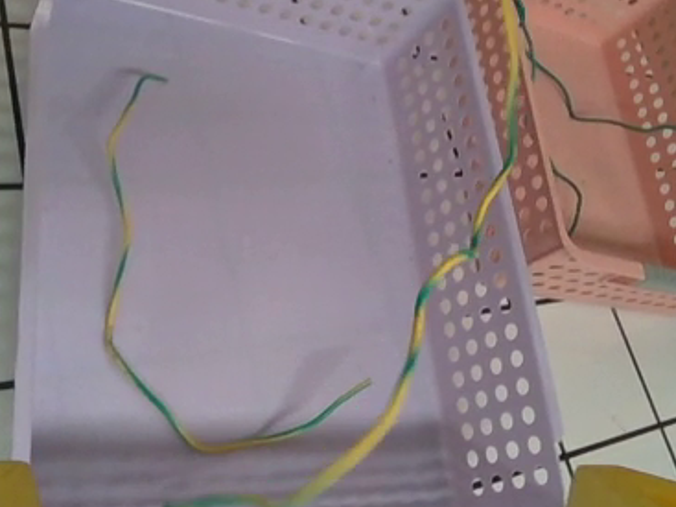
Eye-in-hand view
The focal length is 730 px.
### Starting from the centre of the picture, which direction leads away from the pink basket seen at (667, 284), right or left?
Left.

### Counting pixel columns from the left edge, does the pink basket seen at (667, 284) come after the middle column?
Yes.

